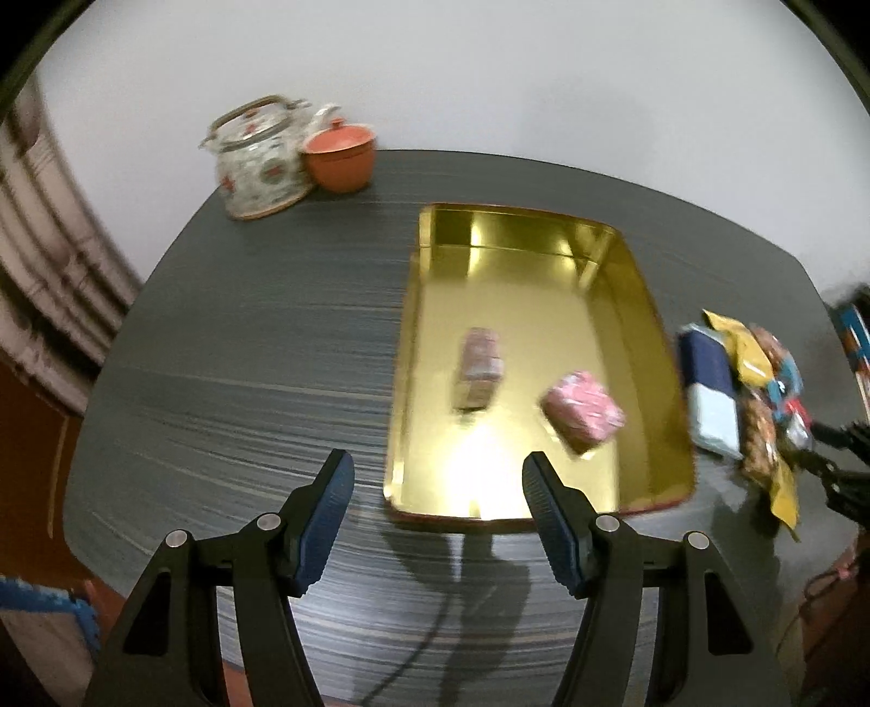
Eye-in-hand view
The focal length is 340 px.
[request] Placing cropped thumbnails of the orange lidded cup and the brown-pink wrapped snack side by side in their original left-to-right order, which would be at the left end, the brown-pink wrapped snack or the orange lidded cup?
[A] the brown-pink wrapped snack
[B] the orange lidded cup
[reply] [B]
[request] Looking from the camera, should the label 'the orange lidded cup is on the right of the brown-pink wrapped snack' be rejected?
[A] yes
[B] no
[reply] [A]
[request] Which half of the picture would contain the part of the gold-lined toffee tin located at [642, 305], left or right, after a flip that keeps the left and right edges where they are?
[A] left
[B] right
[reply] [B]
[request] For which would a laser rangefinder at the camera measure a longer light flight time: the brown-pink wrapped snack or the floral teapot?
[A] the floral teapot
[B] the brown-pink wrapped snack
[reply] [A]
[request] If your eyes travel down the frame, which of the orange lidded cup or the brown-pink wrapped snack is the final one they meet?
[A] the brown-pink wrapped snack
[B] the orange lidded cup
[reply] [A]
